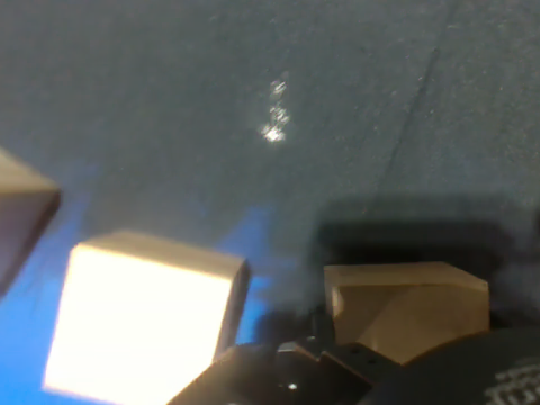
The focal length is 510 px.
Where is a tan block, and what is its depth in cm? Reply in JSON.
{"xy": [406, 307], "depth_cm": 18.1}
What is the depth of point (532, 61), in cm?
25.2
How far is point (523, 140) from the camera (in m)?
0.255
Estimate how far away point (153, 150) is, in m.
0.247
